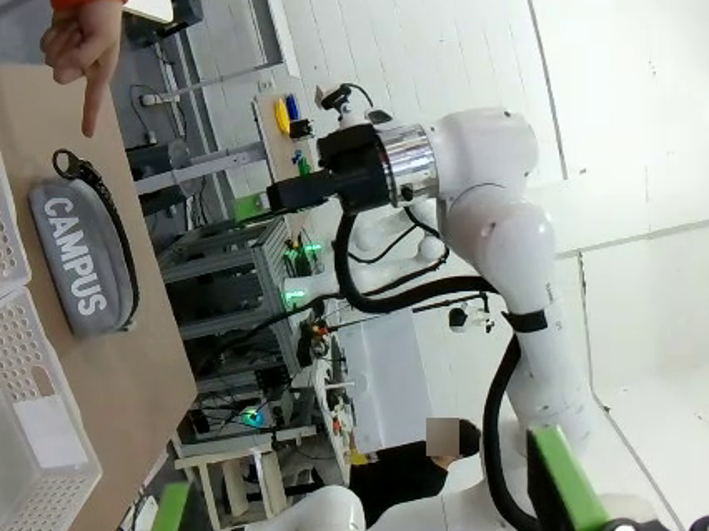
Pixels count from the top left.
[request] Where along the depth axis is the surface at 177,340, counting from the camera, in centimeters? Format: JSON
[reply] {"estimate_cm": 102}
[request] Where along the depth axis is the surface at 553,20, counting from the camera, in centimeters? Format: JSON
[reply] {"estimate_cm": 352}
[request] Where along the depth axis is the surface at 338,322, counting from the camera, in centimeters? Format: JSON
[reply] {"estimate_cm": 285}
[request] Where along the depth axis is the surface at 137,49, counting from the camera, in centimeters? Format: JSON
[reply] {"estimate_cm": 317}
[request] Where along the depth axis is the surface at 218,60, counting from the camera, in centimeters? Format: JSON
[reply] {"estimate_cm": 364}
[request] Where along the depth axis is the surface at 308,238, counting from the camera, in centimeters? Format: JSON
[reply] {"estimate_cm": 307}
